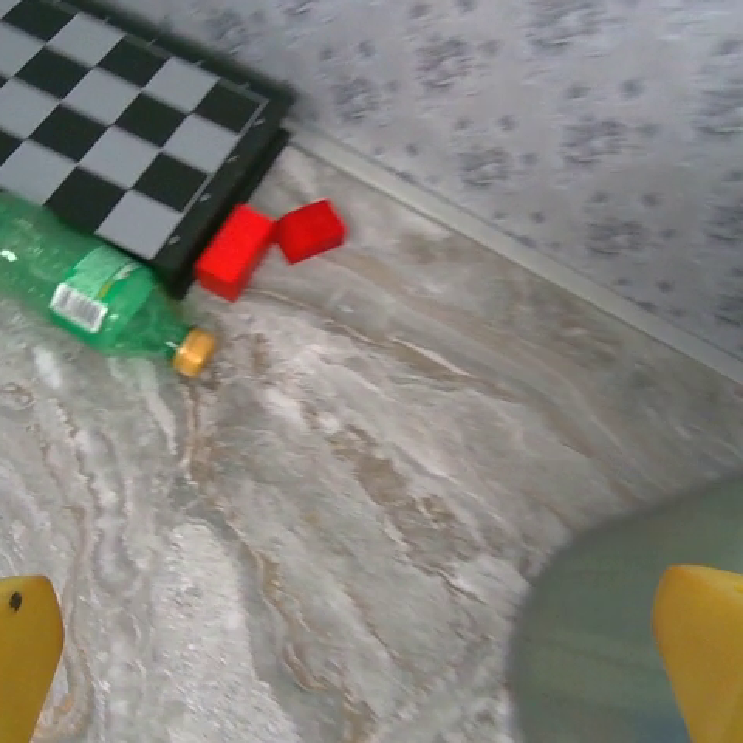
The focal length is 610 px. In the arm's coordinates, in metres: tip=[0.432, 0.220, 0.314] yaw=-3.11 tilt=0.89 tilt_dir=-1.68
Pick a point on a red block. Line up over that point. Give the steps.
Red block: pixel (223, 270)
Where the gripper would land: (275, 643)
Error right in the picture ≈ -0.044 m
Error up in the picture ≈ 0.229 m
Picture right, in the arm's axes = (cos(yaw), sin(yaw)) = (cos(-3.11), sin(-3.11)) = (-1.000, -0.032)
Picture up, in the arm's axes = (-sin(yaw), cos(yaw)) = (0.032, -1.000)
Move = error right · picture right + error up · picture up = -0.044 · (-1.000, -0.032) + 0.229 · (0.032, -1.000) = (0.051, -0.228) m
Goal = tip + move = (0.432, 0.220) + (0.051, -0.228) = (0.483, -0.008) m
Distance to move = √(0.051² + (-0.228)²) = 0.234 m
Lined up already (within 0.02 m)? 0.234 ≥ 0.02, so no
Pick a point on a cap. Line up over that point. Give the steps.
Cap: pixel (192, 355)
Where the gripper would land: (275, 643)
Error right in the picture ≈ -0.059 m
Error up in the picture ≈ 0.166 m
Picture right, in the arm's axes = (cos(yaw), sin(yaw)) = (cos(-3.11), sin(-3.11)) = (-1.000, -0.032)
Picture up, in the arm's axes = (-sin(yaw), cos(yaw)) = (0.032, -1.000)
Move = error right · picture right + error up · picture up = -0.059 · (-1.000, -0.032) + 0.166 · (0.032, -1.000) = (0.064, -0.164) m
Goal = tip + move = (0.432, 0.220) + (0.064, -0.164) = (0.496, 0.056) m
Distance to move = √(0.064² + (-0.164)²) = 0.176 m
Lined up already (within 0.02 m)? 0.176 ≥ 0.02, so no
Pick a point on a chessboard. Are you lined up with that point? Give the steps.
Chessboard: pixel (82, 112)
Where the gripper would land: (275, 643)
Error right in the picture ≈ -0.149 m
Error up in the picture ≈ 0.342 m
Picture right, in the arm's axes = (cos(yaw), sin(yaw)) = (cos(-3.11), sin(-3.11)) = (-1.000, -0.032)
Picture up, in the arm's axes = (-sin(yaw), cos(yaw)) = (0.032, -1.000)
Move = error right · picture right + error up · picture up = -0.149 · (-1.000, -0.032) + 0.342 · (0.032, -1.000) = (0.160, -0.337) m
Goal = tip + move = (0.432, 0.220) + (0.160, -0.337) = (0.592, -0.117) m
Distance to move = √(0.160² + (-0.337)²) = 0.373 m
Lined up (within 0.02 m)? 0.373 ≥ 0.02, so no
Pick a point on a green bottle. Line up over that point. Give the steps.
Green bottle: pixel (96, 293)
Where the gripper would land: (275, 643)
Error right in the picture ≈ -0.114 m
Error up in the picture ≈ 0.189 m
Picture right, in the arm's axes = (cos(yaw), sin(yaw)) = (cos(-3.11), sin(-3.11)) = (-1.000, -0.032)
Picture up, in the arm's axes = (-sin(yaw), cos(yaw)) = (0.032, -1.000)
Move = error right · picture right + error up · picture up = -0.114 · (-1.000, -0.032) + 0.189 · (0.032, -1.000) = (0.120, -0.185) m
Goal = tip + move = (0.432, 0.220) + (0.120, -0.185) = (0.552, 0.035) m
Distance to move = √(0.120² + (-0.185)²) = 0.221 m
Lined up already (within 0.02 m)? 0.221 ≥ 0.02, so no
